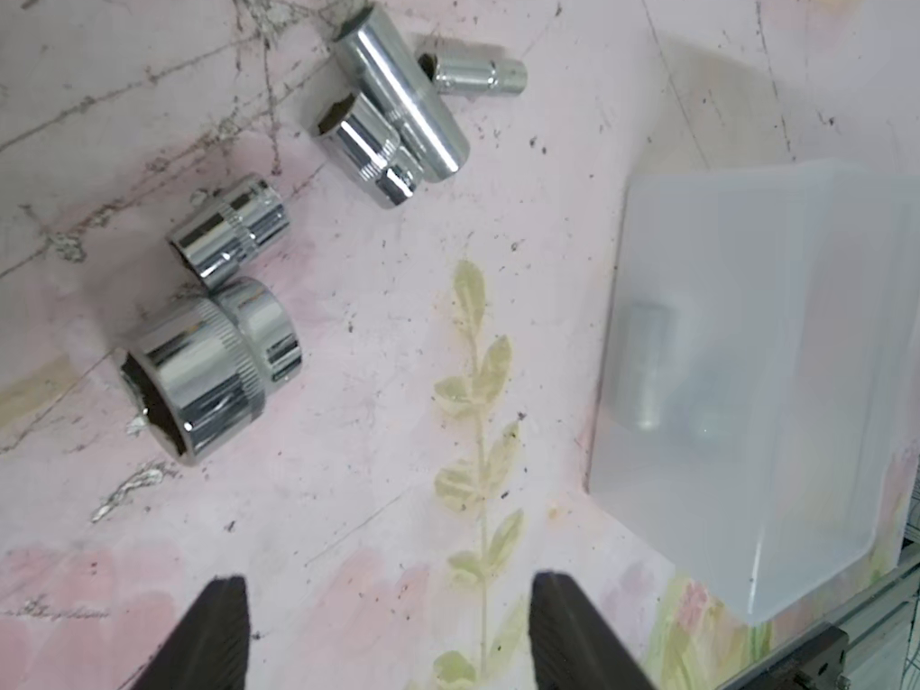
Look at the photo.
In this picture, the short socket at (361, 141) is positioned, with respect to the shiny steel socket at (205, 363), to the right.
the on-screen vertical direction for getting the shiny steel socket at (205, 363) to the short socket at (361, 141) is up
